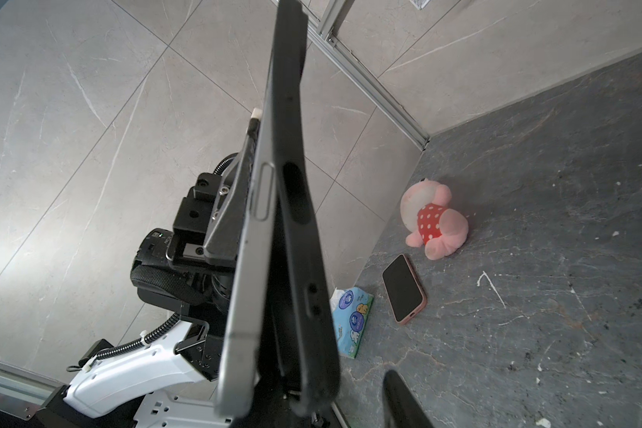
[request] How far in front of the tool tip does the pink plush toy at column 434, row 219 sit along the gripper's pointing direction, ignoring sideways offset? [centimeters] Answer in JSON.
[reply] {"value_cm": 37.0}
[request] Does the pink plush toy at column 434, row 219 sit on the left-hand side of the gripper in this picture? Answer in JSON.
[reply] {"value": false}
